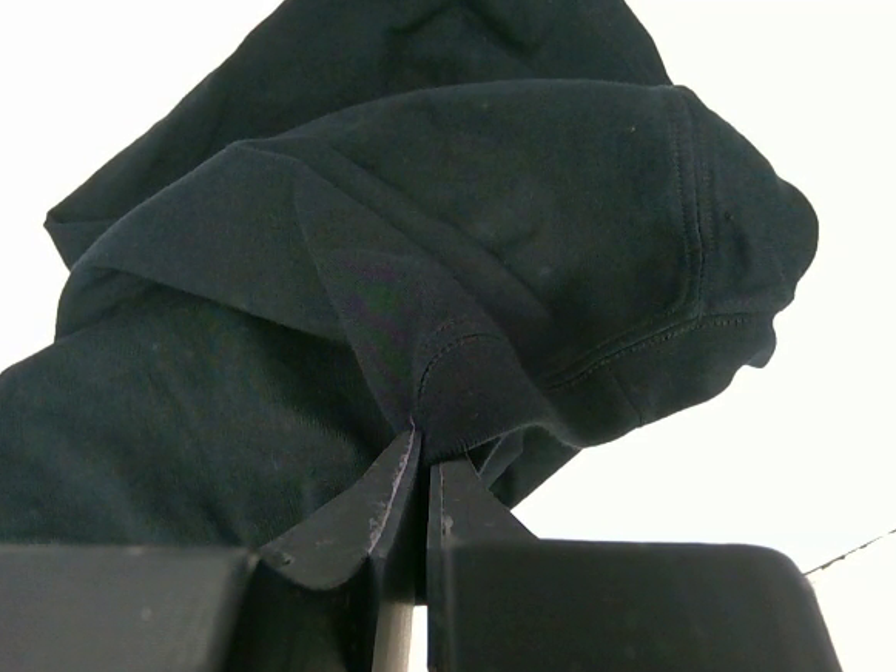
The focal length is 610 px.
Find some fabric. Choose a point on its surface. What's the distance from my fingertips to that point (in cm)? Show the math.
Where the fingertips would meet: at (425, 446), depth ≈ 14.9 cm
Fabric: at (455, 218), depth ≈ 21.5 cm
Ahead = object depth − fingertip depth = 21.5 − 14.9 = 6.6 cm
Right of the fingertips ≈ 0.8 cm
Down from the fingertips ≈ -7.4 cm
Total distance = √(ahead² + right² + down²) = √(6.6² + 0.8² + (-7.4)²) = 9.9 cm
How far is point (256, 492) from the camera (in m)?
0.264
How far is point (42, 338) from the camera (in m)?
0.269
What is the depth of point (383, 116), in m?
0.221
